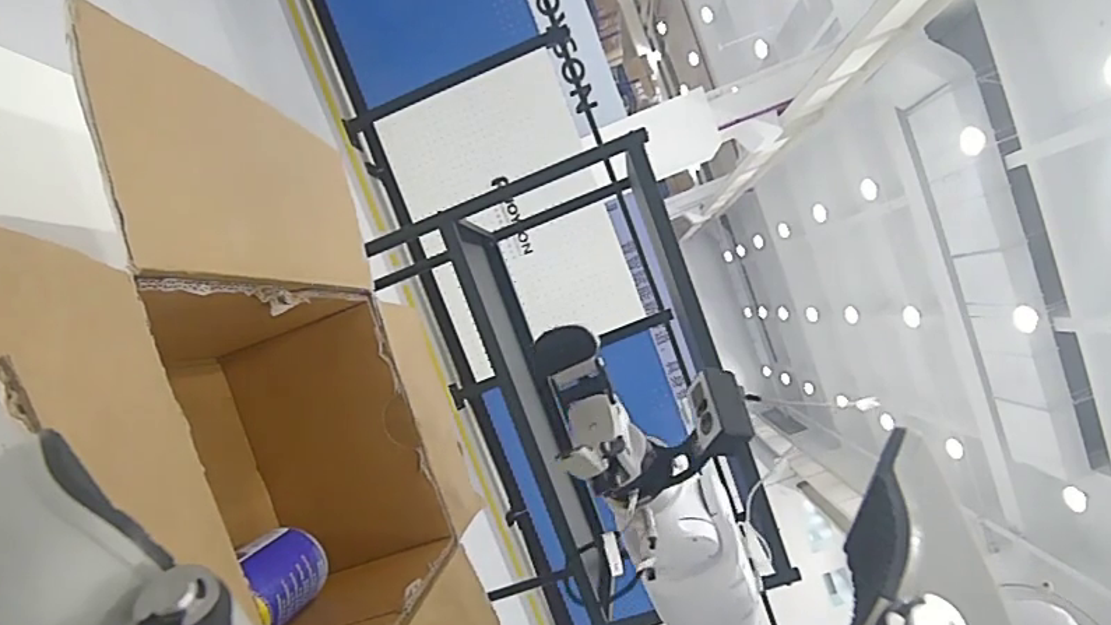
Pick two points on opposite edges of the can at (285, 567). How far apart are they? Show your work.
Physical size ≈ 6.1 cm
Edge pixels: (270, 533), (304, 609)
Size in the image = √((304 - 270)² + (609 - 533)²) = 83 px
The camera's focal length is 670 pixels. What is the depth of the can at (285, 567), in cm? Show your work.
Depth = focal length × physical size / size in the image = 670 × 6.1 / 83 = 49.2 cm
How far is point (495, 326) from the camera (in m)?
1.171
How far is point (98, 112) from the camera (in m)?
0.270
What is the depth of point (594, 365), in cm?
55.9
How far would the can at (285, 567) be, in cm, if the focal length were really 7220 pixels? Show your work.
Depth = focal length × physical size / size in the image = 7220 × 6.1 / 83 = 530.6 cm
